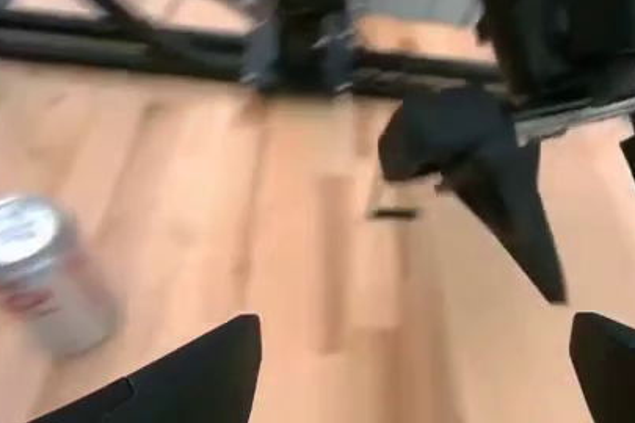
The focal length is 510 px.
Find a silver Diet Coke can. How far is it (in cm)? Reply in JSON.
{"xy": [27, 263], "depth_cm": 30.1}
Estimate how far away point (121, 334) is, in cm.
40.6
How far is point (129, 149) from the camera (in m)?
0.518
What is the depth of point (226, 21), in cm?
66.2
